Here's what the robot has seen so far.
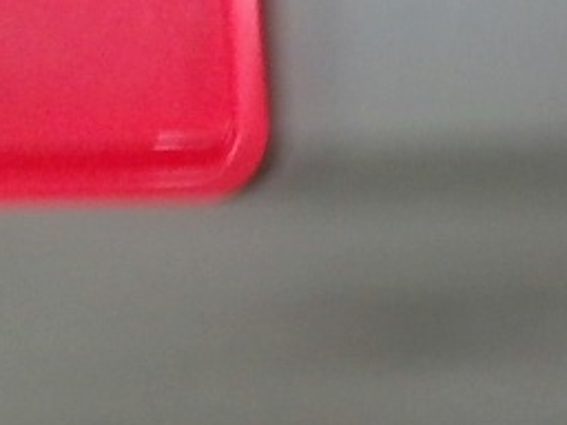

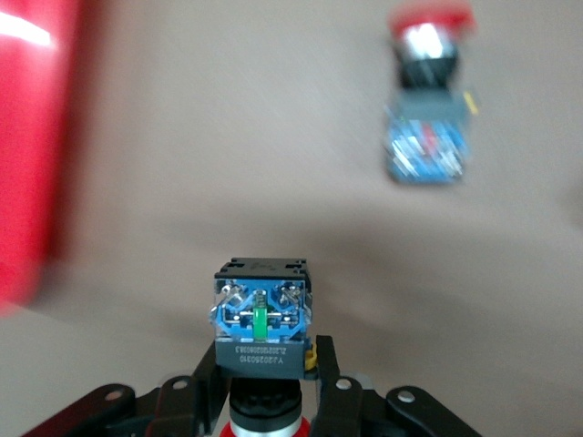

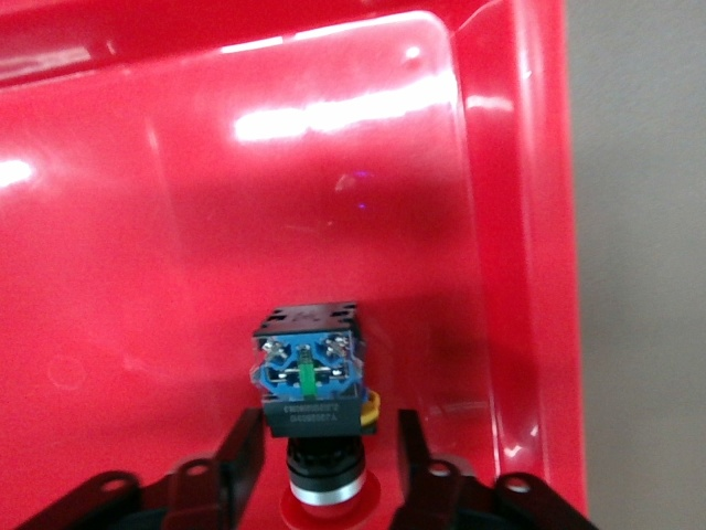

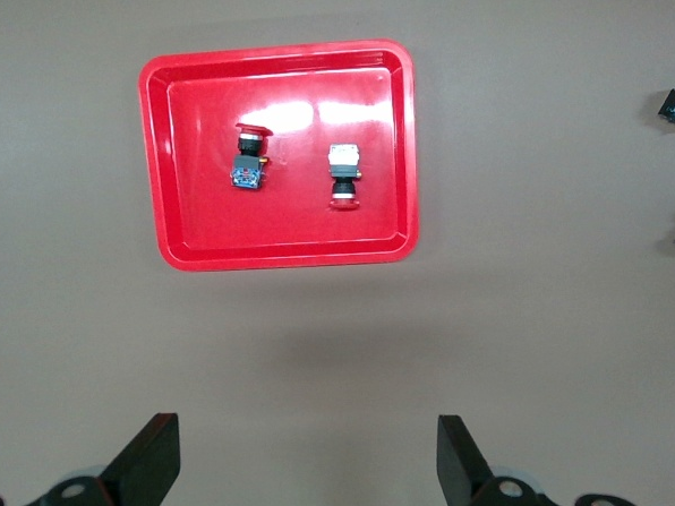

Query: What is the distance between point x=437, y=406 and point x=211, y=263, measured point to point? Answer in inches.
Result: approx 14.4 inches
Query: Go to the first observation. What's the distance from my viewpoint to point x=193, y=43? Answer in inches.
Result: Depth: 17.2 inches.
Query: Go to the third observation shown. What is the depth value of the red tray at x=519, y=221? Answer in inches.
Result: It's about 5.2 inches away.
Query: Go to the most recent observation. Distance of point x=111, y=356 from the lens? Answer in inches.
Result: Depth: 24.3 inches.
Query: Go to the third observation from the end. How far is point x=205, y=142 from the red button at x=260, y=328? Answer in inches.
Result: Roughly 4.8 inches in a straight line.
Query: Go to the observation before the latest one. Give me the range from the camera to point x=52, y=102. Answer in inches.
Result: It's about 5.8 inches away.
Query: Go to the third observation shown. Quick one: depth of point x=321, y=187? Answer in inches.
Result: 6.0 inches, roughly.
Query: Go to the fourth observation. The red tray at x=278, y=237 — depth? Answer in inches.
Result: The camera is 22.8 inches from the red tray at x=278, y=237.
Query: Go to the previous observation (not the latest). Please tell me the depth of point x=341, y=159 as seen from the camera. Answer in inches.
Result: Depth: 5.9 inches.
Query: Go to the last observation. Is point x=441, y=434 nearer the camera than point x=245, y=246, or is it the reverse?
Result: Point x=441, y=434 is closer to the camera.
